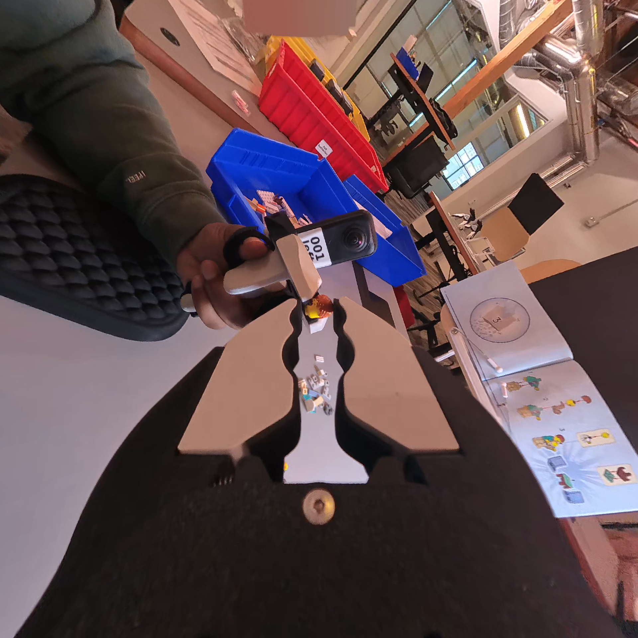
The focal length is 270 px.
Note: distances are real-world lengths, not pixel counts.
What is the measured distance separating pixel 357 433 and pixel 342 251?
22.3 cm

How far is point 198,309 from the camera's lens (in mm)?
210

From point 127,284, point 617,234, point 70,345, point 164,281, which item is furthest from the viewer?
point 617,234

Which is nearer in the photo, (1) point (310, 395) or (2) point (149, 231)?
(2) point (149, 231)

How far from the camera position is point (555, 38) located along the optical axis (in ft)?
10.476

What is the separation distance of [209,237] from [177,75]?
490 mm

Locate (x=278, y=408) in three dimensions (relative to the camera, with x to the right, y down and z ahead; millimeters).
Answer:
(-11, 24, 73)

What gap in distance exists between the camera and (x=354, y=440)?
0.072 meters

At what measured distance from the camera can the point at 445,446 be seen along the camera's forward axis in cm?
6.4

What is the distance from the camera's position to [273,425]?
6.8cm

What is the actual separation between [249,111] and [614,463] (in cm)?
88.4

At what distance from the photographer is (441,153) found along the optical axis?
3.552 meters

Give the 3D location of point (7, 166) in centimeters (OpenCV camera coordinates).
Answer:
(-28.9, -14.1, 24.8)

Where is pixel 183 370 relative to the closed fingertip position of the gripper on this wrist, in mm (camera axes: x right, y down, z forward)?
(-140, 61, 134)

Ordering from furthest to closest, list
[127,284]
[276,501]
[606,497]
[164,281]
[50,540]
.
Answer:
1. [606,497]
2. [164,281]
3. [127,284]
4. [50,540]
5. [276,501]

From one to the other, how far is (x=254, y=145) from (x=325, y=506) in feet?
1.617

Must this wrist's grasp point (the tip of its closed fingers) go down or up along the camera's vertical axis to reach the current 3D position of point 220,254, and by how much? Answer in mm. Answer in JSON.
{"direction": "up", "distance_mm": 47}

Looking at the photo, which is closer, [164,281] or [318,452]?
[164,281]

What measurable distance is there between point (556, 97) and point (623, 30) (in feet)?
3.353

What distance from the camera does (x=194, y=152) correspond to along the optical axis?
1.484 feet

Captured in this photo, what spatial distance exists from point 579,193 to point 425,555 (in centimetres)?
578.4

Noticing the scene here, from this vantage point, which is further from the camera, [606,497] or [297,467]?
[606,497]

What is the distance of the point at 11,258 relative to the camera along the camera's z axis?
0.205 meters

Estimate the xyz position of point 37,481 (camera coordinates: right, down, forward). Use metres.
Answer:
(-0.187, 0.108, 0.178)

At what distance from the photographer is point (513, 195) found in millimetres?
4524

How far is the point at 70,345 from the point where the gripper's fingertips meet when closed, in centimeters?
22.2

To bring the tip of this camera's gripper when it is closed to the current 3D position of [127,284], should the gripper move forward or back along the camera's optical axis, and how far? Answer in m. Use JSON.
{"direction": "forward", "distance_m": 0.112}
